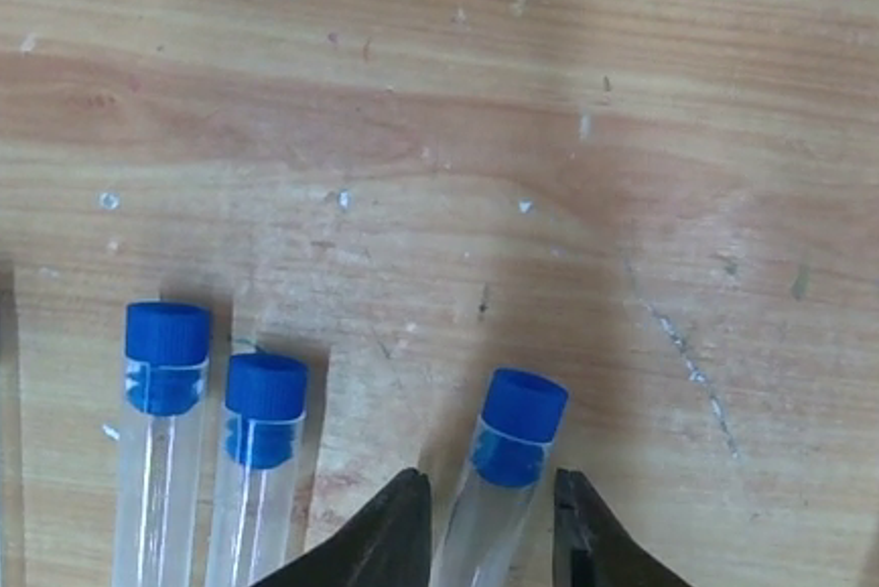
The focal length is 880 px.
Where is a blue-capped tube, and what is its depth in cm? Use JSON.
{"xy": [159, 429], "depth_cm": 15.0}
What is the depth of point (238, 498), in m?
0.151
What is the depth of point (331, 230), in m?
0.144
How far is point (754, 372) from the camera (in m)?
0.146
